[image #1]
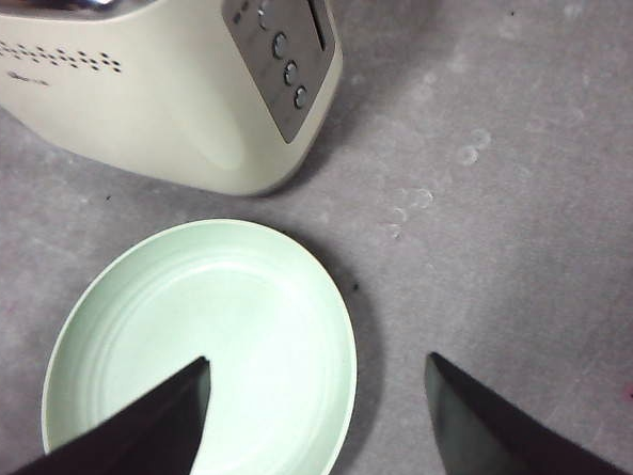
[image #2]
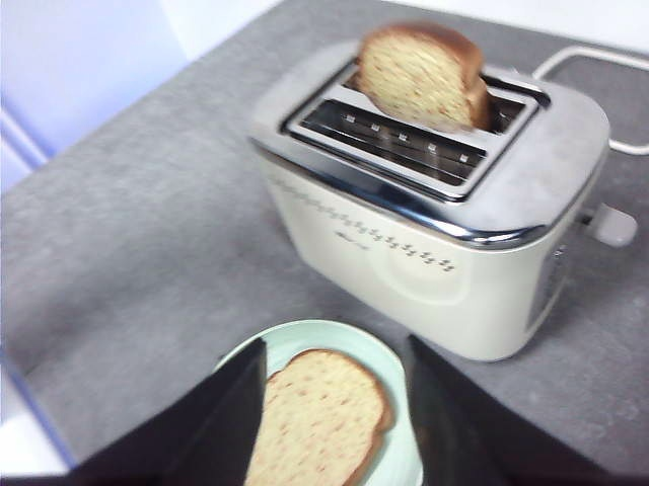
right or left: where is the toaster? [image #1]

Left.

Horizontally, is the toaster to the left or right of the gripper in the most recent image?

Right.

